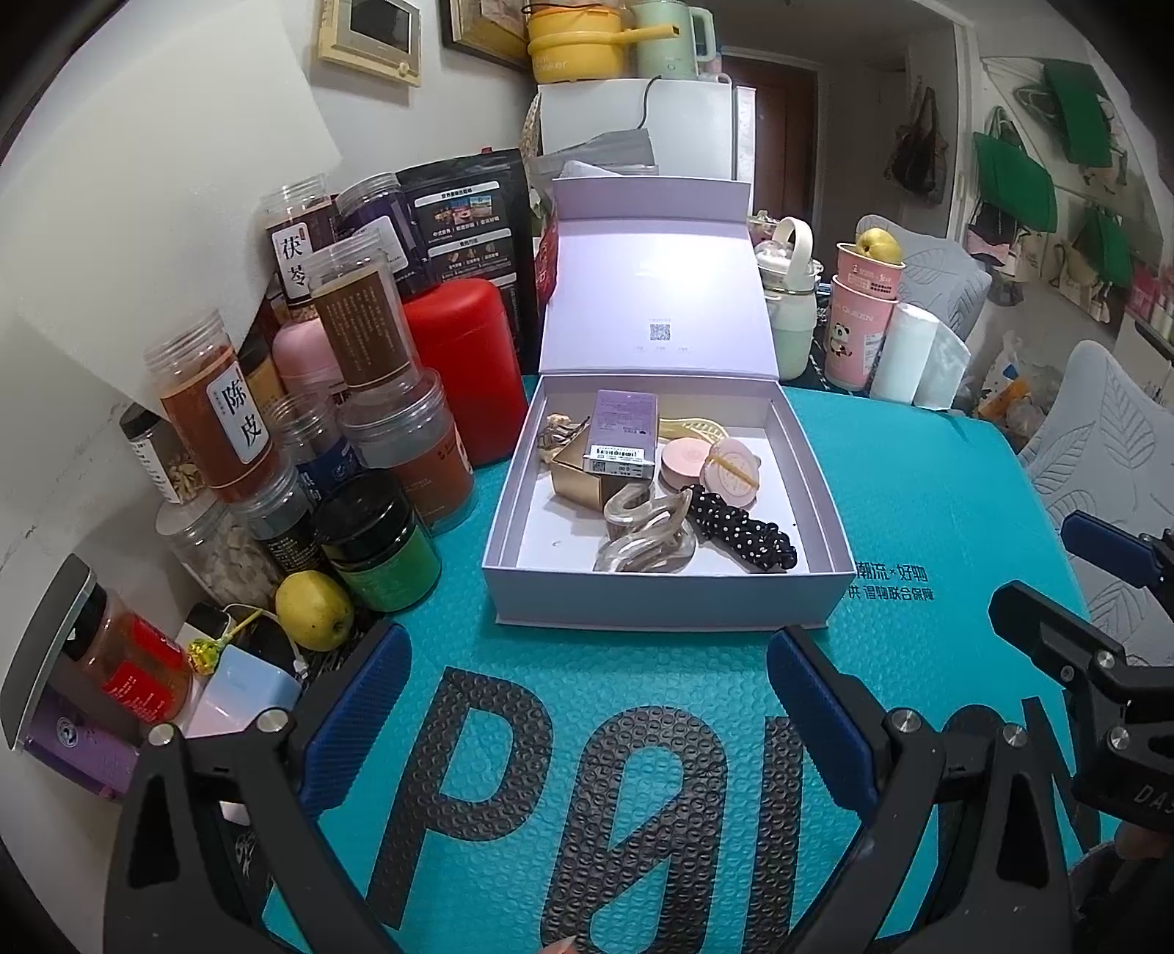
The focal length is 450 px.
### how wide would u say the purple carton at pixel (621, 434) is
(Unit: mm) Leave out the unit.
51

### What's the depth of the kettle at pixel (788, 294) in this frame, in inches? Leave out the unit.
16.3

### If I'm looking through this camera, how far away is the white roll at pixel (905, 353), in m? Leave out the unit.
0.408

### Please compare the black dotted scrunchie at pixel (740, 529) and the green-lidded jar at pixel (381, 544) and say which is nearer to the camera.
green-lidded jar

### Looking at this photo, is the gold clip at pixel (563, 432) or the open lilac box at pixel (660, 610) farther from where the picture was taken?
gold clip

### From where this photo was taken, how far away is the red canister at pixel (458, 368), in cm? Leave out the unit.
33.4

